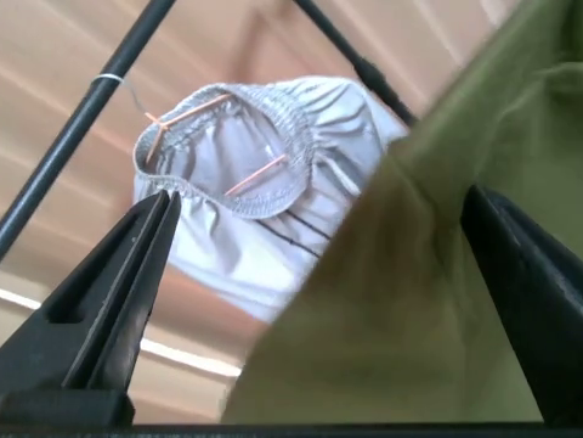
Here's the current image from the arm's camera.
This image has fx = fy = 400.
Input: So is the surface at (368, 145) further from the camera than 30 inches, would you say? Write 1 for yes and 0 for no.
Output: 0
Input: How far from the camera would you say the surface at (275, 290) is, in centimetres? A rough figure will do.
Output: Approx. 71 centimetres.
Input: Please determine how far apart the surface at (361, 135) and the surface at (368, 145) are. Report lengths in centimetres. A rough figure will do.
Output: Approx. 2 centimetres.
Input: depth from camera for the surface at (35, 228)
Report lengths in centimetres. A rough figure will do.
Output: Approx. 61 centimetres.
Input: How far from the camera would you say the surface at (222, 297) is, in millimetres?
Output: Approx. 769 millimetres.
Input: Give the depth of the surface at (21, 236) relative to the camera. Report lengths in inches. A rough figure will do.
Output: Approx. 24 inches.
